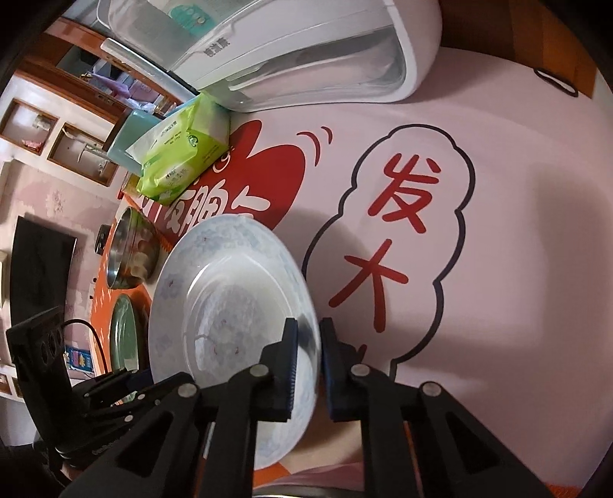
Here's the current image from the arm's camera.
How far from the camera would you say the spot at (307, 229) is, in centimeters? Close to 15.8 centimeters.
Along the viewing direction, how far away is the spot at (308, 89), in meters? Its depth is about 0.174 meters.
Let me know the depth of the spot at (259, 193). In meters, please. Estimated at 0.192 meters.
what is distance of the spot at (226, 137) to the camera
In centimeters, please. It's about 23.8 centimeters away.
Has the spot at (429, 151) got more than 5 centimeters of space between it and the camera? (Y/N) Y
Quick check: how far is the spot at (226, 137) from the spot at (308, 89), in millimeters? About 117 millimeters.
